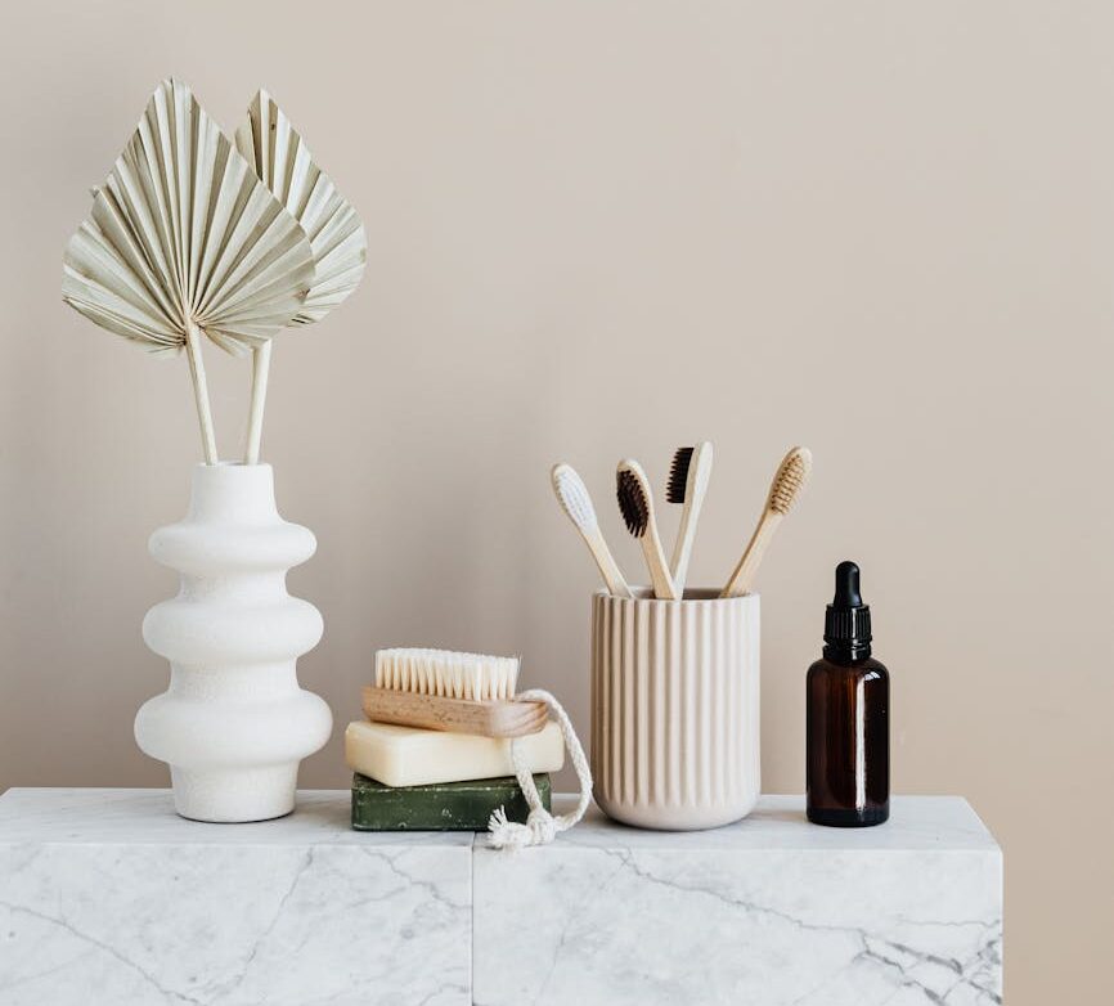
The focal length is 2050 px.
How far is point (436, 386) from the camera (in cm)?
103.7
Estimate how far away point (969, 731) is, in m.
1.03
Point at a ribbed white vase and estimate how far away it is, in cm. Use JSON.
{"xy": [233, 652], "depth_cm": 91.1}
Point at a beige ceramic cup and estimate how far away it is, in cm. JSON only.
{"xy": [674, 708], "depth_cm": 89.9}
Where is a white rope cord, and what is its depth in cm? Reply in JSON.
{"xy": [538, 813], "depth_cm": 89.0}
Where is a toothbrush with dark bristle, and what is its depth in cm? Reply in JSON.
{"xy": [692, 501], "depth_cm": 93.2}
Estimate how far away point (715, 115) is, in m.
1.03
